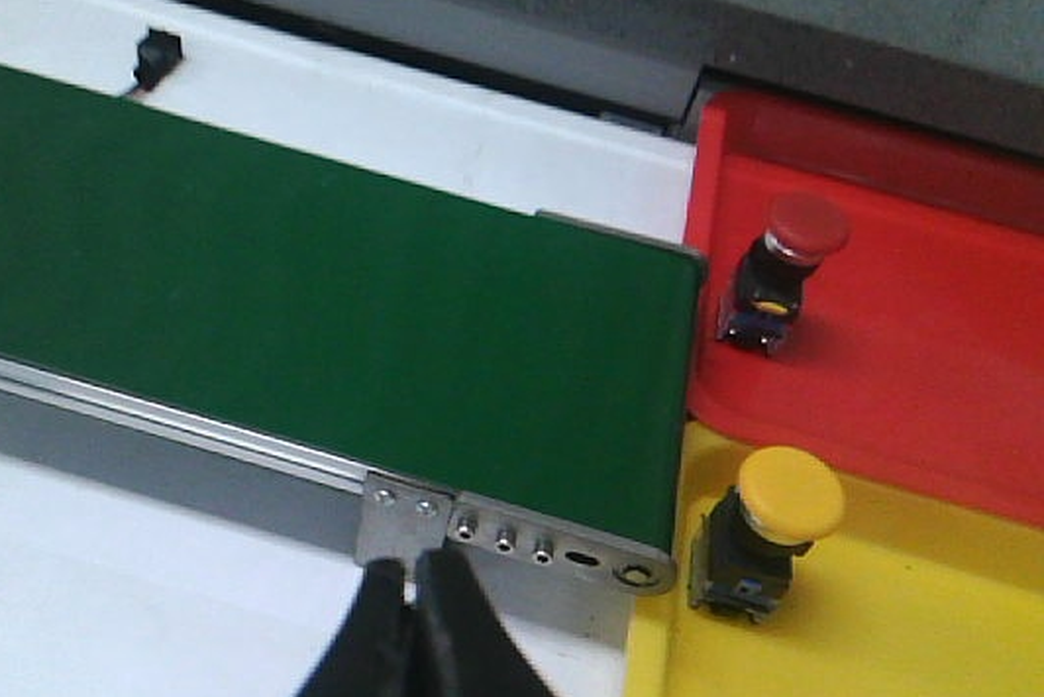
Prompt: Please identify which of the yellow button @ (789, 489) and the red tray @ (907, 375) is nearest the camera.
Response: yellow button

